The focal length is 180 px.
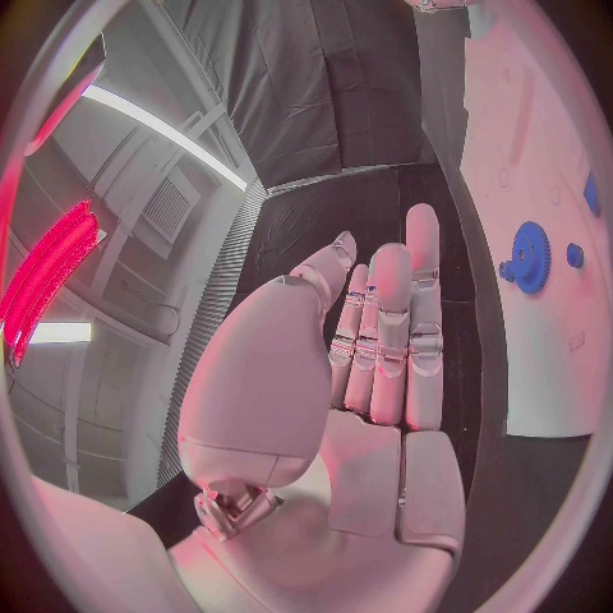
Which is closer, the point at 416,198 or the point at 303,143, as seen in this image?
the point at 416,198

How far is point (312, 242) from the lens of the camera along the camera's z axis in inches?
38.15

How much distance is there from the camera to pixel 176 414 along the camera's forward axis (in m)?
0.91

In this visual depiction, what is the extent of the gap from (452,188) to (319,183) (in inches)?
41.39

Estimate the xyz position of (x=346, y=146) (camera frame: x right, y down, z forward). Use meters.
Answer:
(0.252, -0.881, 0.977)

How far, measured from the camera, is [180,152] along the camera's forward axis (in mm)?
1048

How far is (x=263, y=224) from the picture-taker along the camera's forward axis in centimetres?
122.9

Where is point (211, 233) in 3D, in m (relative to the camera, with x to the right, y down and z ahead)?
(-1.014, -0.617, 1.564)

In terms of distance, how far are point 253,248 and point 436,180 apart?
126.4 centimetres

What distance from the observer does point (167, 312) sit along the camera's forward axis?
4.152ft

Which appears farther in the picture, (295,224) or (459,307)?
(295,224)

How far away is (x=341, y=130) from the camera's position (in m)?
0.90

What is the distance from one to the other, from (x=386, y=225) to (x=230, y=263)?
107.8 centimetres

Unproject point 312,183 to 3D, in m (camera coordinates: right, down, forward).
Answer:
(0.019, -0.762, 1.201)

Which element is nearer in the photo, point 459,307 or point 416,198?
point 459,307

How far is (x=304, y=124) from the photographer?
0.89m

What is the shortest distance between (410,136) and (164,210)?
211.9cm

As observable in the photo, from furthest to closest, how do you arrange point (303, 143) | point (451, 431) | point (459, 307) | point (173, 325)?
point (173, 325) → point (303, 143) → point (459, 307) → point (451, 431)

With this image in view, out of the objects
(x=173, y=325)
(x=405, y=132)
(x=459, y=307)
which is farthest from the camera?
(x=173, y=325)

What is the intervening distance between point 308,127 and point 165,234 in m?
1.52

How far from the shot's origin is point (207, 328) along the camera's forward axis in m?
1.06

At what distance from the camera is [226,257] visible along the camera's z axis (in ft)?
4.18

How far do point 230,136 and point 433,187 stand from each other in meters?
2.71
